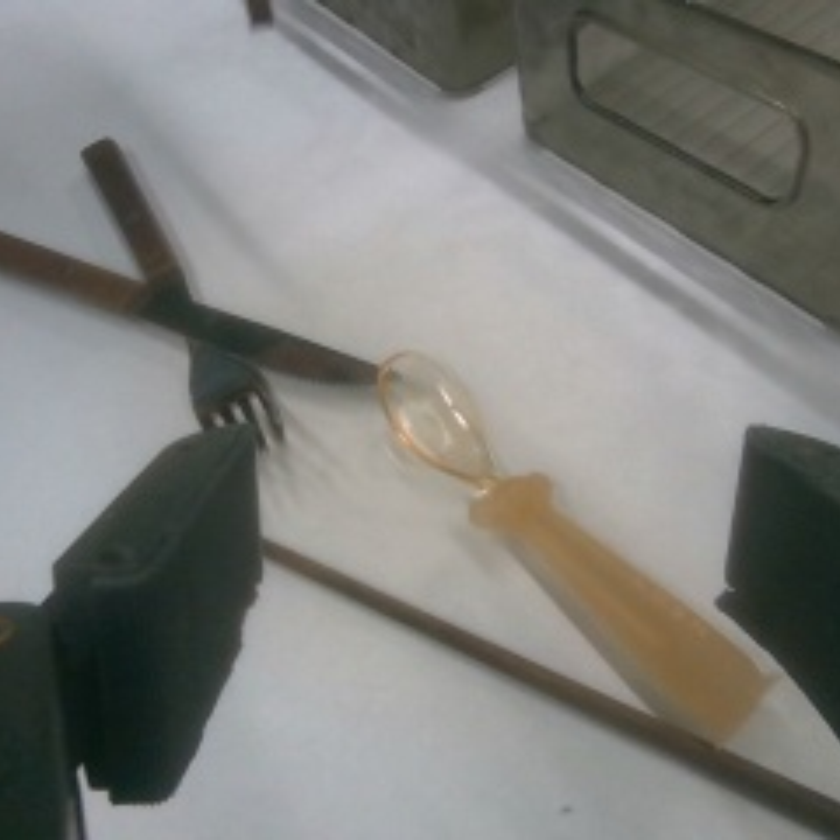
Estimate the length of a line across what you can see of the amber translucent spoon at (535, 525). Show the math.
True size ≈ 13.6 cm
Edge pixels: (378, 376), (740, 721)
Size in the image = √((740 − 378)² + (721 − 376)²) = 500 px
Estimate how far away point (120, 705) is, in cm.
6.8
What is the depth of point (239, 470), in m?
0.090
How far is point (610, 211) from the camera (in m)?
0.261
